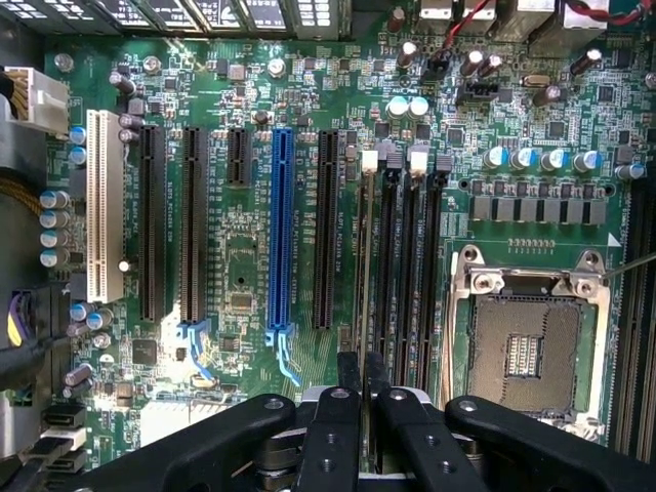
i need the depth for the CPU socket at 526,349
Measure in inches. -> Around 7 in.
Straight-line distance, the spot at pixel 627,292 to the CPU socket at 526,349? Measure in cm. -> Around 5 cm.
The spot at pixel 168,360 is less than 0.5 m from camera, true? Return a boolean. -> True
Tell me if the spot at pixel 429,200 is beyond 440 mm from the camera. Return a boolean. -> False
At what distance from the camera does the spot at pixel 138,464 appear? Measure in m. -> Around 0.08 m.
